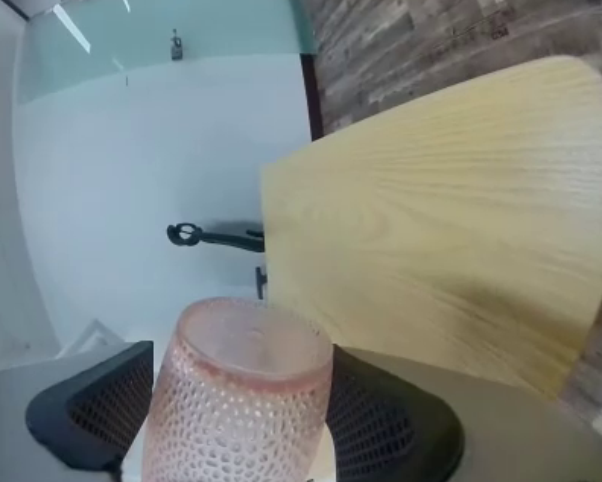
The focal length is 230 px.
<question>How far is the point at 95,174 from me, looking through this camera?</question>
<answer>roughly 1134 millimetres</answer>
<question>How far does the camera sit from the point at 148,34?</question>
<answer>roughly 1020 millimetres</answer>
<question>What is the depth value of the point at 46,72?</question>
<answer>roughly 773 millimetres</answer>
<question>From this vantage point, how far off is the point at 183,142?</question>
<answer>roughly 1315 millimetres</answer>
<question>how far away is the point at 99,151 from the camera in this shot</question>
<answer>roughly 1112 millimetres</answer>
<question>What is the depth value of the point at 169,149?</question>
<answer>roughly 1294 millimetres</answer>
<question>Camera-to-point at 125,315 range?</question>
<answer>roughly 1432 millimetres</answer>
